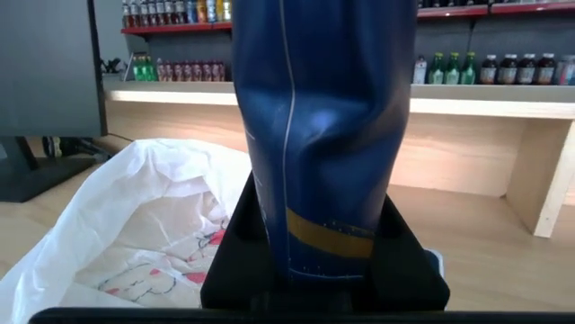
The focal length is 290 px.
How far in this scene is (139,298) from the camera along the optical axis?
12.68 inches

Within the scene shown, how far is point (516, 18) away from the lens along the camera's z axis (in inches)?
52.01

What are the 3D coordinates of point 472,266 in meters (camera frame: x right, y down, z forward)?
(0.221, 0.120, 0.347)

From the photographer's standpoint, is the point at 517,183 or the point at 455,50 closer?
the point at 517,183

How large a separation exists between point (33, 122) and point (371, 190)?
0.709 meters

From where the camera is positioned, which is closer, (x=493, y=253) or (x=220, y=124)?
(x=493, y=253)

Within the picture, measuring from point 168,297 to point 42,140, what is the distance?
23.30 inches

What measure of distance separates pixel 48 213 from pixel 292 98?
2.009 ft

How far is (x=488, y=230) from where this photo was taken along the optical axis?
403mm

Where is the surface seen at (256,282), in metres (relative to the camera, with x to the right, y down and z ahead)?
(-0.006, 0.027, 0.068)

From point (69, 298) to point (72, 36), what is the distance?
1.413ft

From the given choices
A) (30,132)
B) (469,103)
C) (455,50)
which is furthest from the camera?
(455,50)

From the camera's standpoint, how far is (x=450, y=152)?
478mm

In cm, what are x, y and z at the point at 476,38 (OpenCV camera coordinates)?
(91.8, -60.3, 139.6)

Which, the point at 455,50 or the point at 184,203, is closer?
the point at 184,203

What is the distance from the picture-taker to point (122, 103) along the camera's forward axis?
26.09 inches

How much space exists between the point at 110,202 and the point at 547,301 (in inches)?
20.15

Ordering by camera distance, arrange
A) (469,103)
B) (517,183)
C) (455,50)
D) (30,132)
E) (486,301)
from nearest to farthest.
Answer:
(486,301) → (469,103) → (517,183) → (30,132) → (455,50)

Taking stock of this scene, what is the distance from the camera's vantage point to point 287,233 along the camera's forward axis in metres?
0.063

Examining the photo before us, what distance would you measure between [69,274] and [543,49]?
1.847m

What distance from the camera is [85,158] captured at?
0.690 metres

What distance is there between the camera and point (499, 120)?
1.423ft

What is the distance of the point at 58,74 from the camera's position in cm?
53.5
